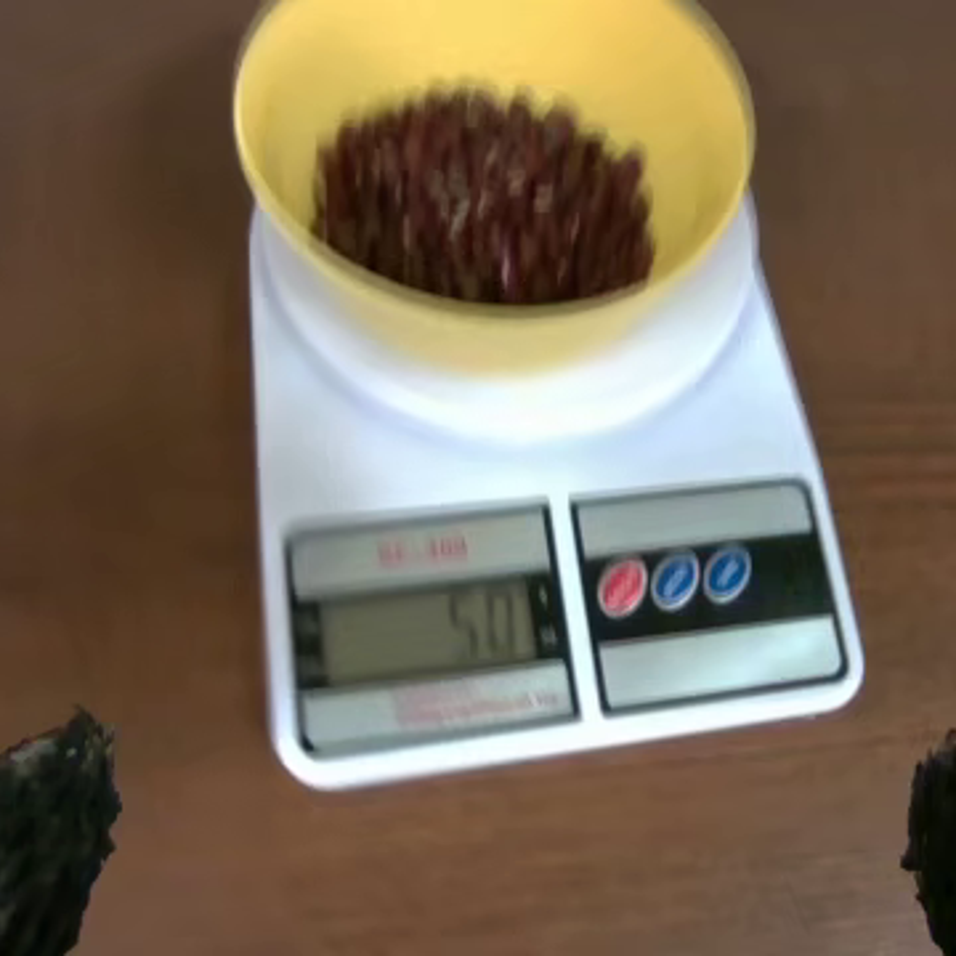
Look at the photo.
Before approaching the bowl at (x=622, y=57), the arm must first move 27 mm to the right and 73 mm up.
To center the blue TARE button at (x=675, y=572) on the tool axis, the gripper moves 40 mm to the right and 50 mm down.
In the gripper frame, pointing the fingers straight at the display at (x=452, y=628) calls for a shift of 18 mm to the left and 57 mm down.
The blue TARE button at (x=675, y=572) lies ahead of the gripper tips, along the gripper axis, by 124 mm.
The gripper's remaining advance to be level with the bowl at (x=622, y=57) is 190 mm.
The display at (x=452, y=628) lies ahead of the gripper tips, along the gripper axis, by 108 mm.
